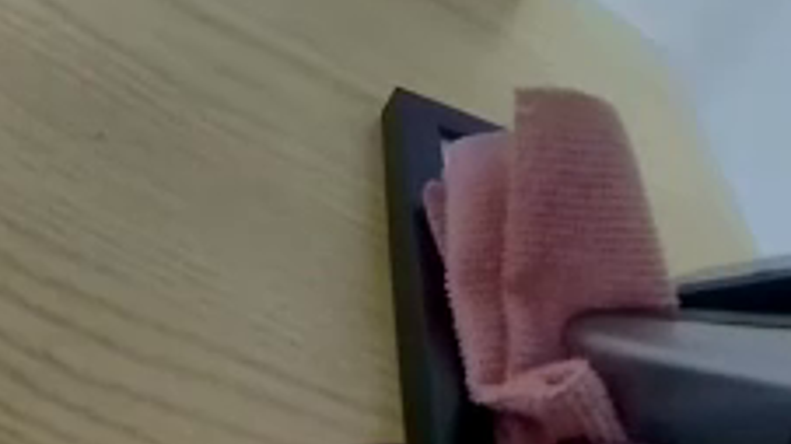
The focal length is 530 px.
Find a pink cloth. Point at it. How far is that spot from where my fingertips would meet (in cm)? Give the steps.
Where the fingertips would meet: pixel (510, 422), depth ≈ 11.0 cm
Pink cloth: pixel (537, 218), depth ≈ 12.1 cm
Forward = object depth − fingertip depth = 12.1 − 11.0 = 1.1 cm
Right of the fingertips ≈ 0.7 cm
Down from the fingertips ≈ -4.4 cm
Total distance = √(forward² + right² + down²) = √(1.1² + 0.7² + (-4.4)²) = 4.6 cm
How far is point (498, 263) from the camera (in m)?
0.13
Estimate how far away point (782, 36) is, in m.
0.53
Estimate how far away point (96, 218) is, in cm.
10.4
